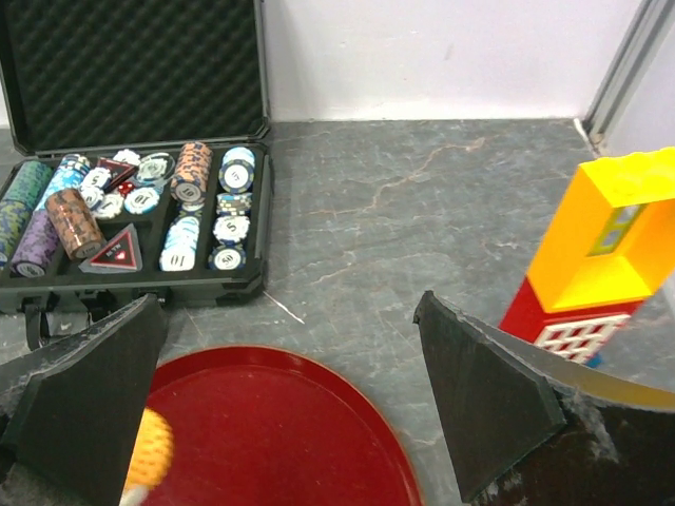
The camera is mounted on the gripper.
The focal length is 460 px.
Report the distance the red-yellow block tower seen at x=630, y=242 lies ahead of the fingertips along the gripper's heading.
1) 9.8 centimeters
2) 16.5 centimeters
1
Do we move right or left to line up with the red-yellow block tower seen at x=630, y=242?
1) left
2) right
2
